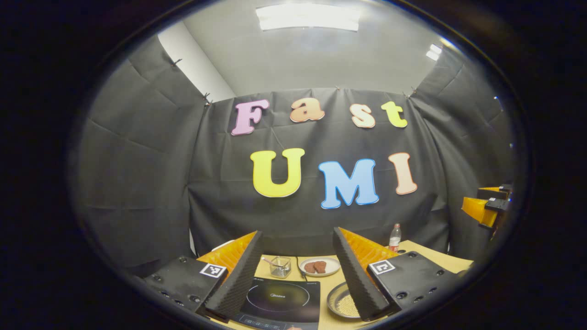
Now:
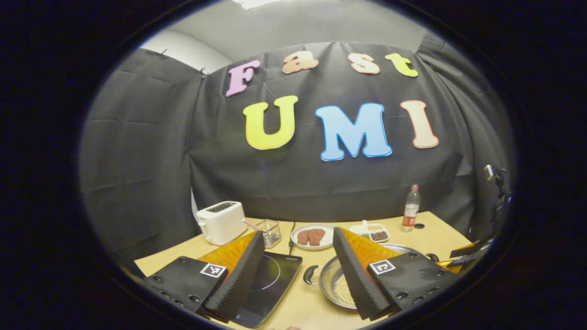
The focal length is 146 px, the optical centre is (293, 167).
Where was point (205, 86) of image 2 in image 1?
[209, 116]
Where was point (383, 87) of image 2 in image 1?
[376, 140]
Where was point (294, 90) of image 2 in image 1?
[300, 142]
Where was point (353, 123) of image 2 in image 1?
[349, 177]
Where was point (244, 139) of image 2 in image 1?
[250, 184]
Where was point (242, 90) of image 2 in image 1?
[249, 132]
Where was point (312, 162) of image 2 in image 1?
[313, 209]
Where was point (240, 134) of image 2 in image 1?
[246, 179]
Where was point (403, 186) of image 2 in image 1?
[387, 225]
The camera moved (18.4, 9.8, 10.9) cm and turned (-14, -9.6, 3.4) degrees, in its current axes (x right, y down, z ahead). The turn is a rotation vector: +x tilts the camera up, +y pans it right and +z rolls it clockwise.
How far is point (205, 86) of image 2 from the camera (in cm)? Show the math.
Same point in image 1: (209, 116)
Lens distortion: too large to triangulate
Estimated depth ≈ 99.7 cm
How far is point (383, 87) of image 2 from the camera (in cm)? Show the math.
Same point in image 1: (376, 140)
Lens distortion: too large to triangulate
Estimated depth ≈ 64.1 cm
